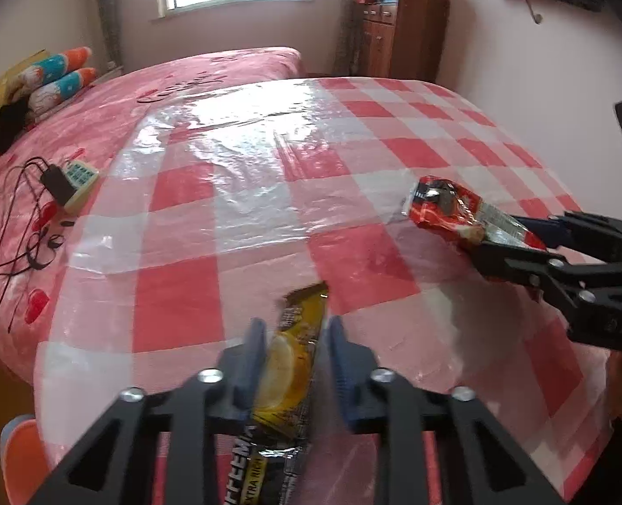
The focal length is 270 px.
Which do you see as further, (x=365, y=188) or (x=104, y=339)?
(x=365, y=188)

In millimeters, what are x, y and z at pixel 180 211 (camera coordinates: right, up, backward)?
(-96, 30, -179)

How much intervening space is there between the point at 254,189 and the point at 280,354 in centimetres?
13.2

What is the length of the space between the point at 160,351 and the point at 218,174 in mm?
149

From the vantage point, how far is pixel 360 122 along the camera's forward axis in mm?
279

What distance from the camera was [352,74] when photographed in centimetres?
201.0

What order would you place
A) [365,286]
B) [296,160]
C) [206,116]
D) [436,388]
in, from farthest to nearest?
1. [206,116]
2. [296,160]
3. [365,286]
4. [436,388]

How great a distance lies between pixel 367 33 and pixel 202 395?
7.226ft

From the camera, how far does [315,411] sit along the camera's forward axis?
103mm

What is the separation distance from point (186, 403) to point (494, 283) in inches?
7.19

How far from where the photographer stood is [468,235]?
0.396 ft

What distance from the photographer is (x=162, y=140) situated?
0.251m

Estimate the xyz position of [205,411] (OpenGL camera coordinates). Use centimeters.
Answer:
(-2.8, -4.3, -5.9)

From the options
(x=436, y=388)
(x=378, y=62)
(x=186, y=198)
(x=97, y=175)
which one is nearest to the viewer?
(x=436, y=388)

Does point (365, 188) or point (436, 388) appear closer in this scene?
point (436, 388)

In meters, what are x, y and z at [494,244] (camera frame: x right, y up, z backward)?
(0.093, 0.005, -0.113)

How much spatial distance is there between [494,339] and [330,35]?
2646 mm

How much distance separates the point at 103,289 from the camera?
0.427 feet

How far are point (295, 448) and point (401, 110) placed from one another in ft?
1.251

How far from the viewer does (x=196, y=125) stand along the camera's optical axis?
27.2cm

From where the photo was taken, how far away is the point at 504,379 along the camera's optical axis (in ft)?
0.354

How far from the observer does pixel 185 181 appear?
0.663 ft
